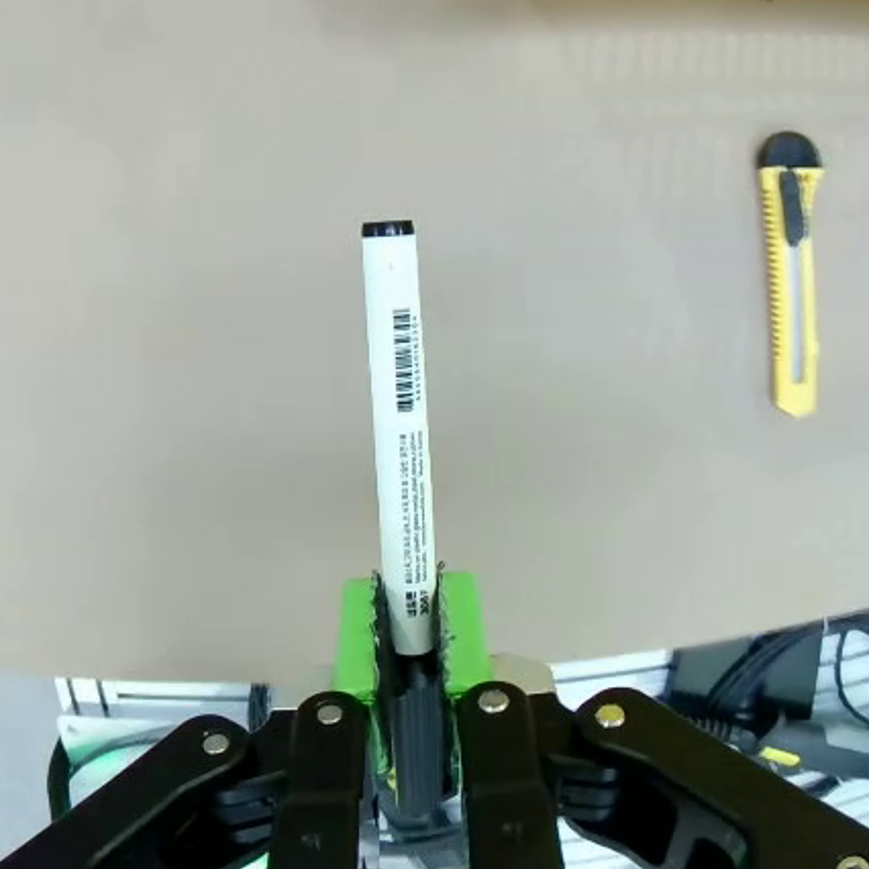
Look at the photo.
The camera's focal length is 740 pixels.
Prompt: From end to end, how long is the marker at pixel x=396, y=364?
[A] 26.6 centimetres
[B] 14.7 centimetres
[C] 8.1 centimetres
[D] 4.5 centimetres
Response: [C]

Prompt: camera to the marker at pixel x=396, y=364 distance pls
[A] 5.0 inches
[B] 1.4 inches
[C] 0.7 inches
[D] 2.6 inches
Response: [A]

